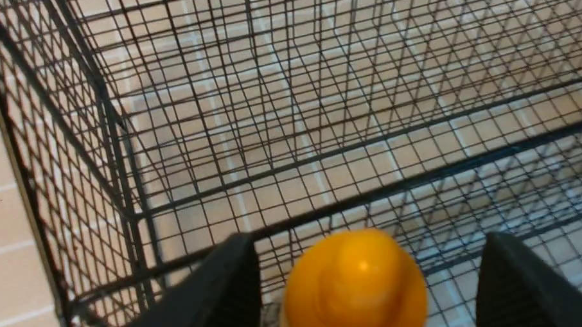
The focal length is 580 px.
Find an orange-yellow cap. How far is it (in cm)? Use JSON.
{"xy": [354, 292], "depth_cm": 10.4}
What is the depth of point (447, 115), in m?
0.382
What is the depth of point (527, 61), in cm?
41.3
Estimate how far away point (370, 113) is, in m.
0.377
